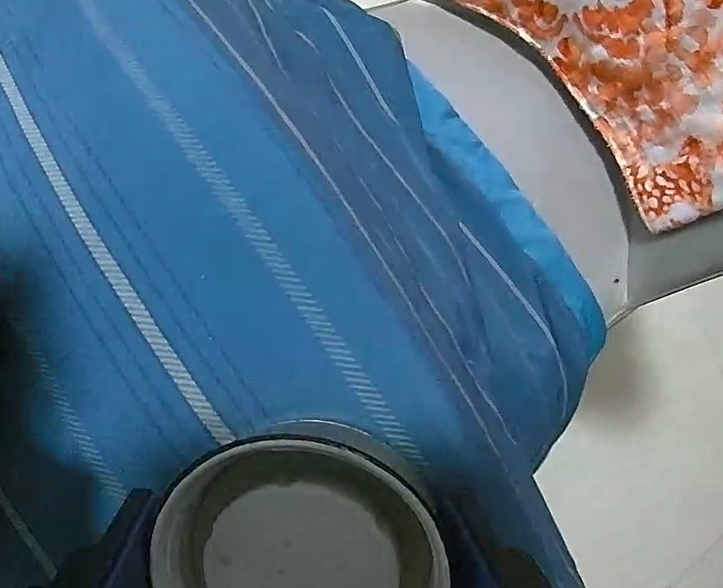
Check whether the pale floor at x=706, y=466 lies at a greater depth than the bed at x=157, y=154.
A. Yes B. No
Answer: A. Yes
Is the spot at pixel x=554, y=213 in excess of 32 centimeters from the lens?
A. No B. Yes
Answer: B. Yes
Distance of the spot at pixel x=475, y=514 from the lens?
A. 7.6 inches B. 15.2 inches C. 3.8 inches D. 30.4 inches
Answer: C. 3.8 inches
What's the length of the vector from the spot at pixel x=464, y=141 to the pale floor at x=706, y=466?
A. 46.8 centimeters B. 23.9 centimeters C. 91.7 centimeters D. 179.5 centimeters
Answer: C. 91.7 centimeters
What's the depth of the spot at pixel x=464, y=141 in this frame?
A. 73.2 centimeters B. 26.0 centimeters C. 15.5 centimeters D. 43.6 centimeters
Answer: D. 43.6 centimeters
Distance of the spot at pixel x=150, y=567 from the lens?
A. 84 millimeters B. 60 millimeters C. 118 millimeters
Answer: A. 84 millimeters
